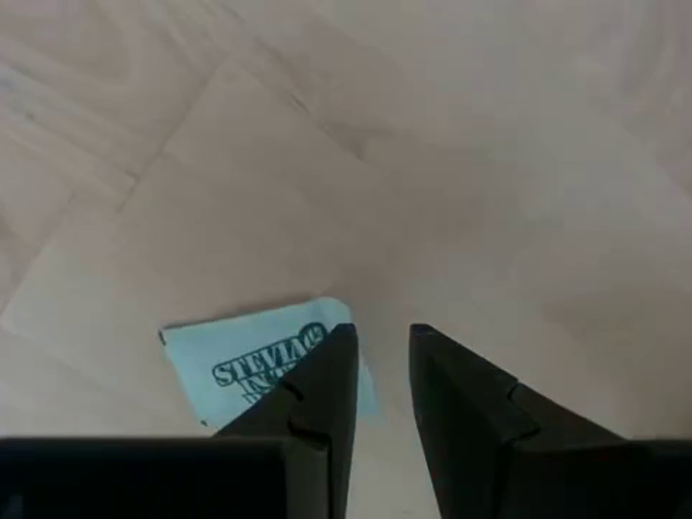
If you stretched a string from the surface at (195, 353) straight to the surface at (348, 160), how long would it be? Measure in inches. 3 inches
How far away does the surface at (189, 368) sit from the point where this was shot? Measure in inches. 6 inches
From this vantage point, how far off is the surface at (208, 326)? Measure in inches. 6 inches
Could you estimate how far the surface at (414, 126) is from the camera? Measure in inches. 5 inches
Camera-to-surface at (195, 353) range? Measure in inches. 6 inches
